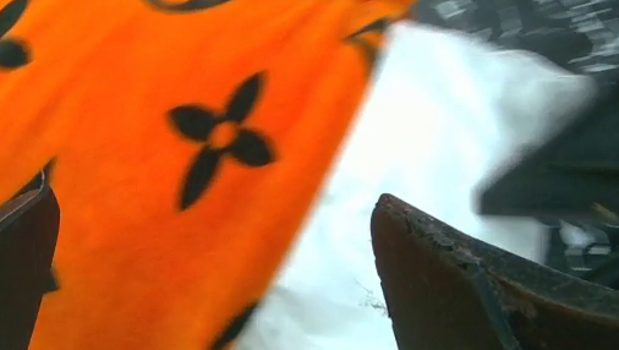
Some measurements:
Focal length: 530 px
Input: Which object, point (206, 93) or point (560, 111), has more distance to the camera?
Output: point (560, 111)
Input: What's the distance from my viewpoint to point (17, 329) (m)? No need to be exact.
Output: 0.11
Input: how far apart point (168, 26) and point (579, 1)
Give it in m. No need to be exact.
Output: 0.40
